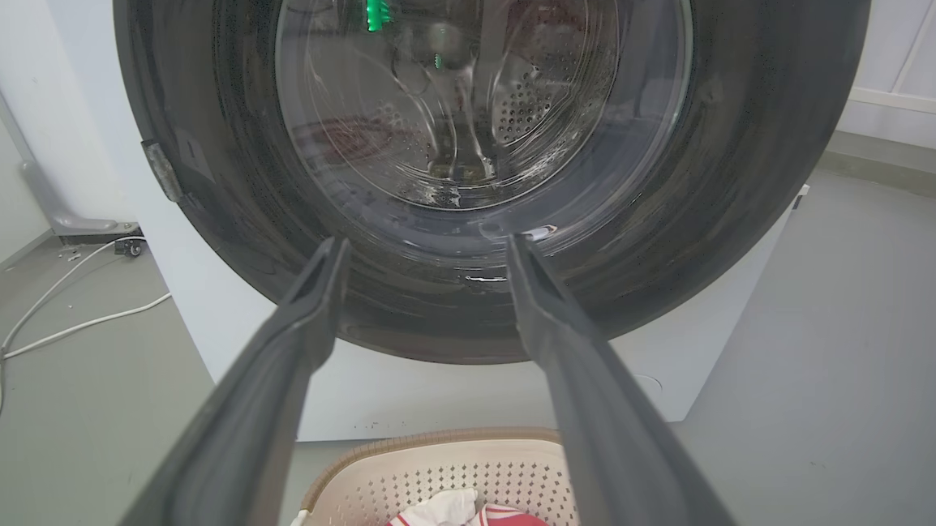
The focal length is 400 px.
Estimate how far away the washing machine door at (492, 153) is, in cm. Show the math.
Actual size ≈ 47.8 cm
Edge pixels: (151, 153), (821, 153)
Size in pixels = 821 - 151 = 670 px
Distance = focal length · actual size / size in pixels = 400 · 47.8 / 670 = 28.5 cm
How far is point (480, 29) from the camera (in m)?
0.313
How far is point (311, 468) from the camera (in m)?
0.527
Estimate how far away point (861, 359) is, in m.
0.634
